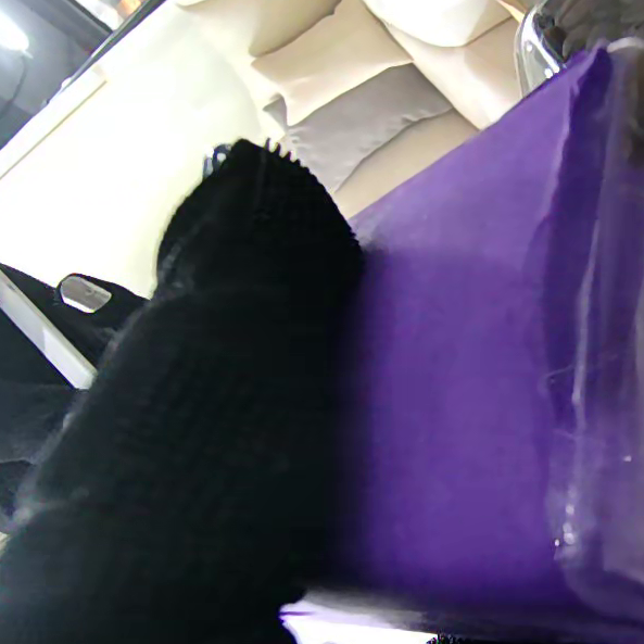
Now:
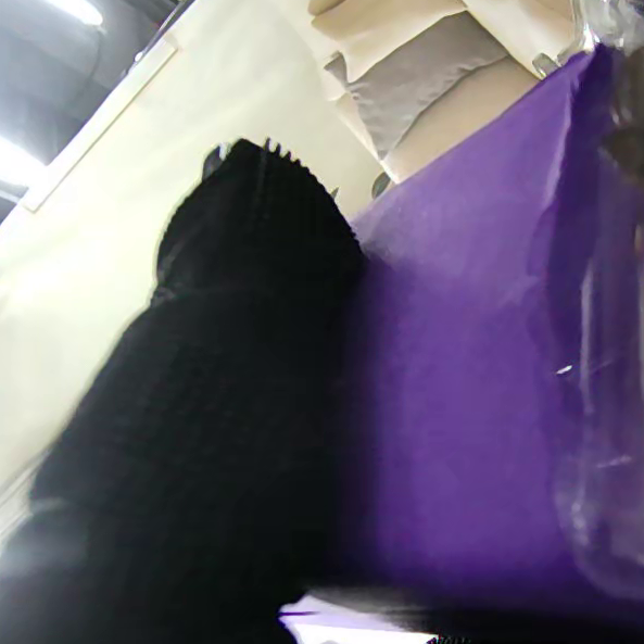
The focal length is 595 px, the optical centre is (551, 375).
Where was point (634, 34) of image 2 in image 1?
hidden
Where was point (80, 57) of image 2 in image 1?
[2, 81]
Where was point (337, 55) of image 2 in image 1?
[277, 98]
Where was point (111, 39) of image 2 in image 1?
[37, 64]
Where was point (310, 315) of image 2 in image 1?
on the gripper
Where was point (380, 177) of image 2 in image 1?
hidden
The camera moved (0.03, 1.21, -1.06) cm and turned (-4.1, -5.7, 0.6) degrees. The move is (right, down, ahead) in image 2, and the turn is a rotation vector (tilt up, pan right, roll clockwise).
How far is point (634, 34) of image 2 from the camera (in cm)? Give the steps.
In image 1: hidden, so can't triangulate
Depth ≈ 12.7 cm
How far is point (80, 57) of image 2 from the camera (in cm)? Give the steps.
In image 1: (2, 81)
Lens distortion: too large to triangulate
Depth ≈ 305.4 cm
